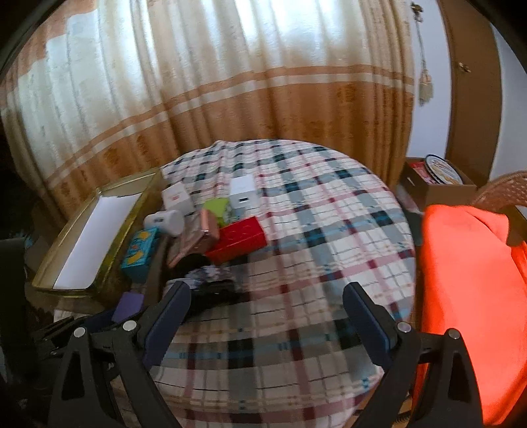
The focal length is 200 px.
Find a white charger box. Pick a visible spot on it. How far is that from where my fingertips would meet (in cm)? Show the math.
Where the fingertips would meet: at (267, 282), depth ≈ 12.9 cm
White charger box: at (242, 195), depth ≈ 26.8 cm
Forward = object depth - fingertip depth = 26.8 - 12.9 = 13.9 cm
Right of the fingertips ≈ -3.2 cm
Down from the fingertips ≈ -7.9 cm
Total distance = √(forward² + right² + down²) = √(13.9² + (-3.2)² + (-7.9)²) = 16.3 cm
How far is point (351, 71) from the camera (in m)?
0.53
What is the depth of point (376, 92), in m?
0.52
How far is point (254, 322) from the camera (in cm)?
14.8
